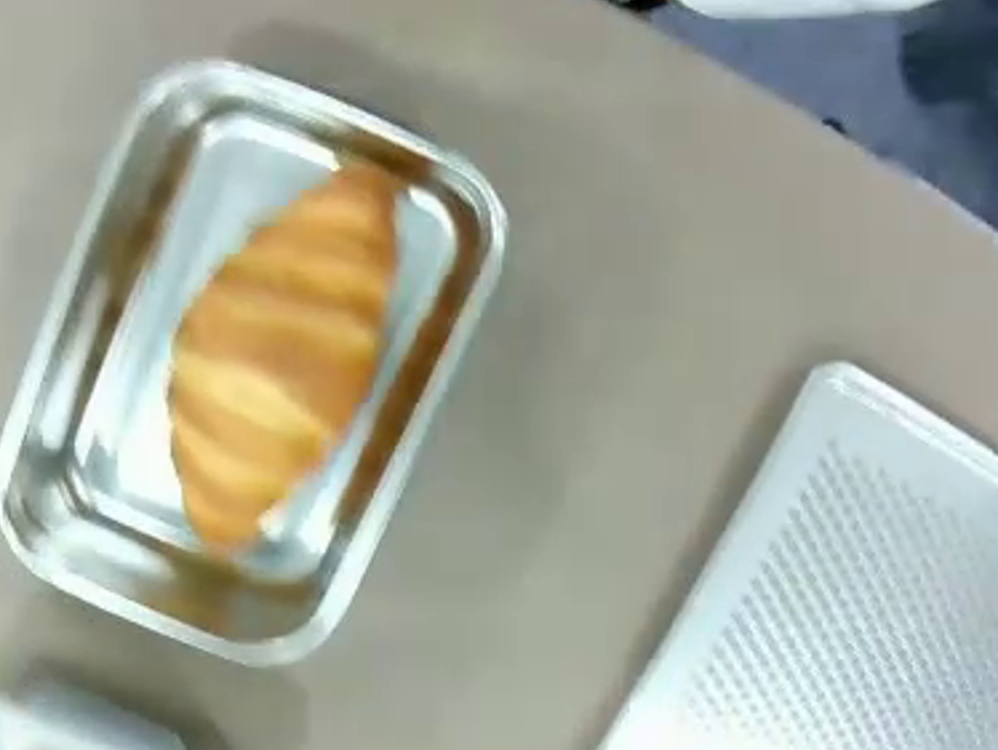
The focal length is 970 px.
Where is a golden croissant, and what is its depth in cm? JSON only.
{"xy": [278, 340], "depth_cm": 30.9}
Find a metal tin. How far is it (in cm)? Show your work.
Location: (225, 140)
Endpoints: (59, 284), (421, 442)
Size in pixels = sqrt((421 - 59)^2 + (442 - 284)^2) = 395 px
True size: about 13.0 cm
Depth = focal length * true size / size in pixels = 970 * 13.0 / 395 = 31.9 cm
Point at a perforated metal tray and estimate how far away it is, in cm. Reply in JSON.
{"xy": [932, 673], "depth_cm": 39.4}
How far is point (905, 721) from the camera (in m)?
0.401
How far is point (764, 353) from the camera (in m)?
0.357
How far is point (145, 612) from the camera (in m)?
0.328
